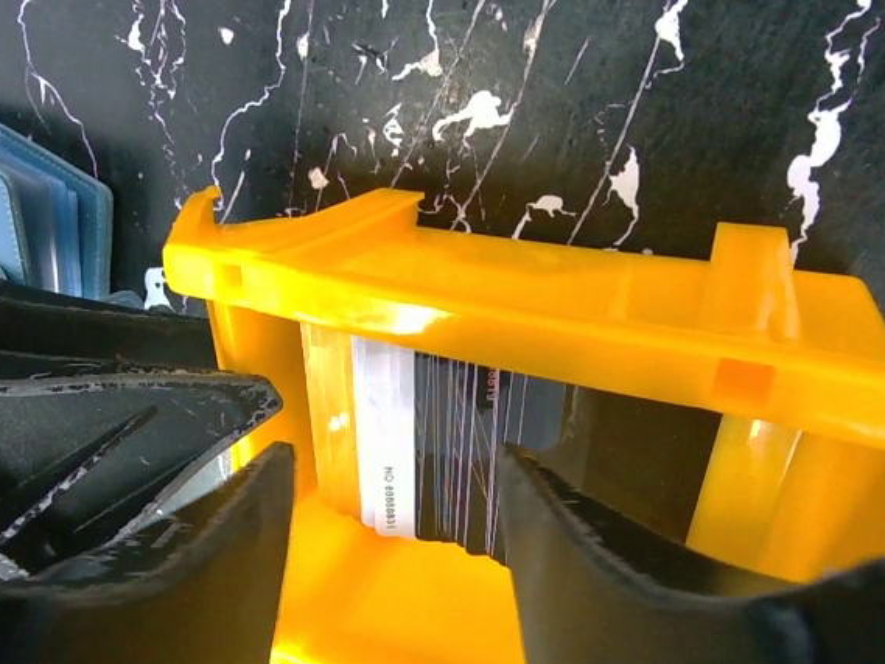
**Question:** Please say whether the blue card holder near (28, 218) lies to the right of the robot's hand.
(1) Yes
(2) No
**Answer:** 2

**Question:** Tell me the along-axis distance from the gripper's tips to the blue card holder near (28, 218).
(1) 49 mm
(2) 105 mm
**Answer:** 2

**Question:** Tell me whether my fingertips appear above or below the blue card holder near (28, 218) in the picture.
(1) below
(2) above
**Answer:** 1

